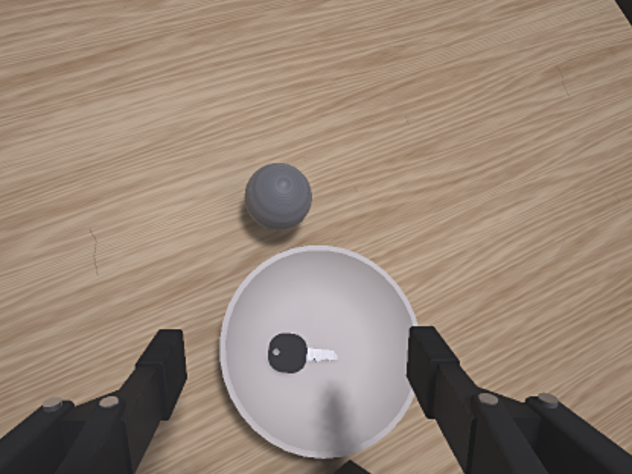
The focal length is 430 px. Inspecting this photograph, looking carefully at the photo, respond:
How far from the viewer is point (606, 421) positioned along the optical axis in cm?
28.5

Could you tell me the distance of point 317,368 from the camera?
245 mm

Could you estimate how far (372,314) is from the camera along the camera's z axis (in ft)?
0.85

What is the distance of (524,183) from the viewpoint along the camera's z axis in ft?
1.06

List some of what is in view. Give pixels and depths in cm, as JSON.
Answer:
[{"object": "ball", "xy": [277, 197], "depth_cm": 23.3}, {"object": "key", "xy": [294, 354], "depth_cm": 24.0}, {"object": "bowl", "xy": [328, 319], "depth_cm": 25.5}]

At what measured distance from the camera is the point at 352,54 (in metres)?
0.32

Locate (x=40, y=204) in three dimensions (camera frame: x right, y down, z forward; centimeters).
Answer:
(-16.0, -1.8, 23.6)

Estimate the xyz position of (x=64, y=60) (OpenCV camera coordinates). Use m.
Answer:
(-0.160, -0.112, 0.265)

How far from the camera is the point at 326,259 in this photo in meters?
0.25

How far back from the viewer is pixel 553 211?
323mm

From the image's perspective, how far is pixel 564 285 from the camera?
1.006 feet

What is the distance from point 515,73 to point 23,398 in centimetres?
39.8

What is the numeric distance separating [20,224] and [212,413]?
152 mm

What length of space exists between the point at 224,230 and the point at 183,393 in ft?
0.32
